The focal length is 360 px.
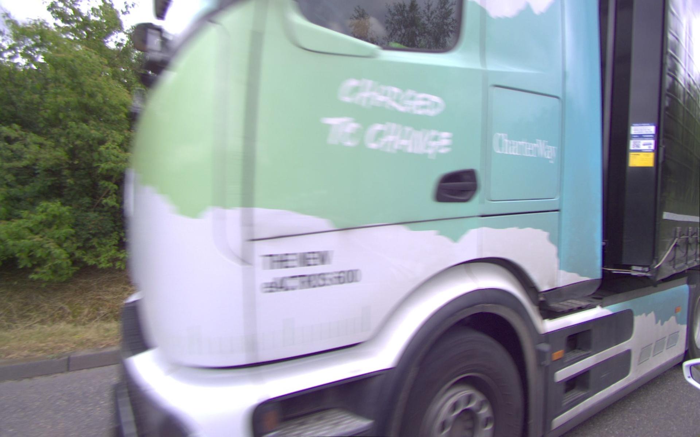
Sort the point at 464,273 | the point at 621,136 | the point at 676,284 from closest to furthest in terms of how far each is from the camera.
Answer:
the point at 464,273
the point at 621,136
the point at 676,284

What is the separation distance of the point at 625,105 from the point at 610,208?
766 millimetres

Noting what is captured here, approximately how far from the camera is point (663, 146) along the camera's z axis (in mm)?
3081

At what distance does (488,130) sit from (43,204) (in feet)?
20.7

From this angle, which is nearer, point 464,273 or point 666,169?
point 464,273

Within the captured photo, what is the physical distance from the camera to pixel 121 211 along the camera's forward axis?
5645mm

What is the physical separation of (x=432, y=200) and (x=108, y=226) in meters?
5.88

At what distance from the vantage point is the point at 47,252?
16.7ft

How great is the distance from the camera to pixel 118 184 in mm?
6077

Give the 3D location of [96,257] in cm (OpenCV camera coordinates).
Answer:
(-389, 53, 545)

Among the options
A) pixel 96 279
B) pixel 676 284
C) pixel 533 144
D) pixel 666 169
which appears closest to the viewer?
pixel 533 144

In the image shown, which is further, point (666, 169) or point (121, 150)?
point (121, 150)

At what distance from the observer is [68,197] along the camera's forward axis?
5.68 meters

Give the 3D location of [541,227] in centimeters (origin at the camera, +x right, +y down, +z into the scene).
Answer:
(110, 4, 208)

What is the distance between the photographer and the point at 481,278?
181 centimetres

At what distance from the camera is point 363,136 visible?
161 centimetres

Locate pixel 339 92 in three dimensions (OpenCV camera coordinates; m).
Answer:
(-0.06, -0.58, 1.70)

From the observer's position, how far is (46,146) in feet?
19.4

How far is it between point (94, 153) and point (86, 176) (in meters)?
1.14

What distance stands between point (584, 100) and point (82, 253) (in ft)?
21.4

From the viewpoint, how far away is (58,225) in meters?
5.08

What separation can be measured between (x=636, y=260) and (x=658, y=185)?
0.72 meters

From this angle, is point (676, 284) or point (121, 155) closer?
point (676, 284)
